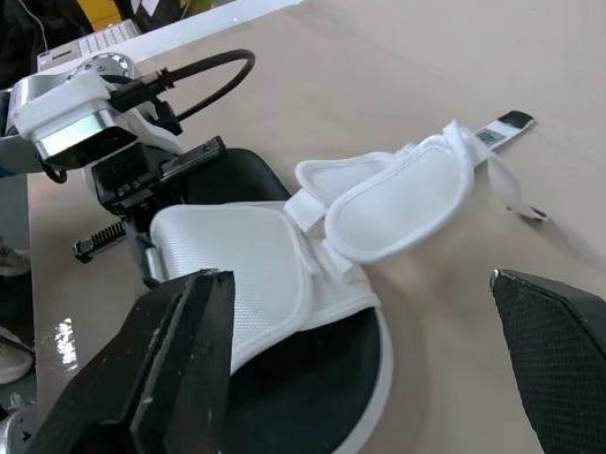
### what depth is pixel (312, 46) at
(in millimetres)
538 millimetres

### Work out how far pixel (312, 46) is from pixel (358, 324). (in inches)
16.5 inches

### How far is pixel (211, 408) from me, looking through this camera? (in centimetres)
7.5 centimetres

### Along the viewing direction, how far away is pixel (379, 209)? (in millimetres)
203 millimetres

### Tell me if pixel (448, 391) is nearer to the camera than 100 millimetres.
no

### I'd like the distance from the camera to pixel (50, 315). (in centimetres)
30.5 centimetres

